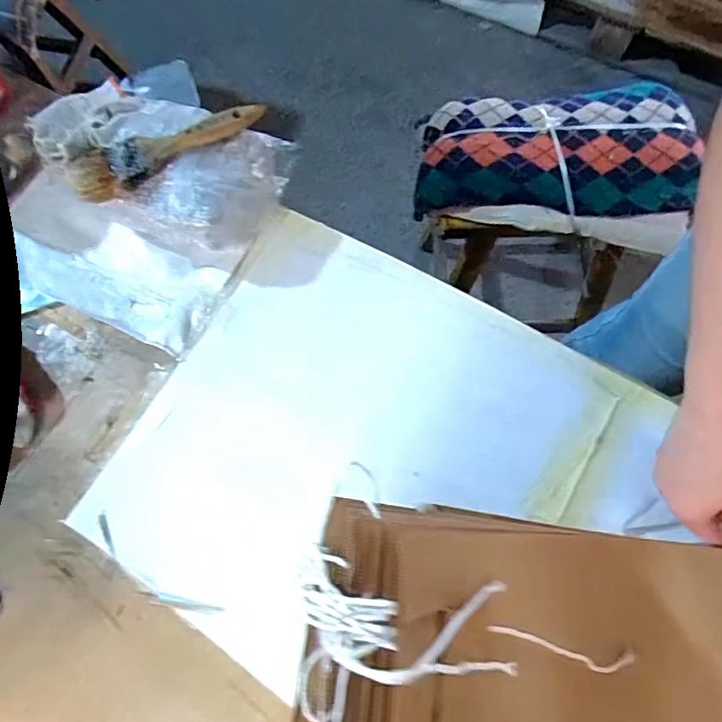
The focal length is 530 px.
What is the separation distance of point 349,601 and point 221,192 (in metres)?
0.354

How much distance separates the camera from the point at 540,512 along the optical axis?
1.467ft

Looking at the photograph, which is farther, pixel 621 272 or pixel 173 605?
pixel 621 272

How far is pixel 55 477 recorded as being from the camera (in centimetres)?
46.9

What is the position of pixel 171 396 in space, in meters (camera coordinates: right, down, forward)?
(-0.173, 0.032, 0.485)

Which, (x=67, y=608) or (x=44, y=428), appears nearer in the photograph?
(x=67, y=608)

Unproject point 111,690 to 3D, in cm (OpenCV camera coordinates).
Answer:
(-19.9, 26.3, 42.2)

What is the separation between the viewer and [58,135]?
0.529m

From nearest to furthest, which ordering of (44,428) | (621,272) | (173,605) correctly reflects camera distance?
1. (173,605)
2. (44,428)
3. (621,272)

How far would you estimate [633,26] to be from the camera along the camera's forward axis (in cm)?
123.3

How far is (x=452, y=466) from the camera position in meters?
0.464

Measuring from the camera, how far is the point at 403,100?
4.290ft

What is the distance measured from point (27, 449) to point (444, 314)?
15.68 inches

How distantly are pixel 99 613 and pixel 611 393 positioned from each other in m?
0.473

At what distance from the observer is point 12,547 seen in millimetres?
454

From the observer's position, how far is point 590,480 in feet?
1.483

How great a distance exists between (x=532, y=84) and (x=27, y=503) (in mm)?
1417

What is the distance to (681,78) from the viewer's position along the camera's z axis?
1304 millimetres

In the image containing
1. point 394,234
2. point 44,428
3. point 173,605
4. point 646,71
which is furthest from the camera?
point 646,71

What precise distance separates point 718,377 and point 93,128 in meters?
0.558

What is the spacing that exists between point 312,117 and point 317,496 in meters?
1.077

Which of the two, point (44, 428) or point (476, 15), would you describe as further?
point (476, 15)

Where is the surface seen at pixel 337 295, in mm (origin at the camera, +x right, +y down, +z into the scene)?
(-22, -62, 507)
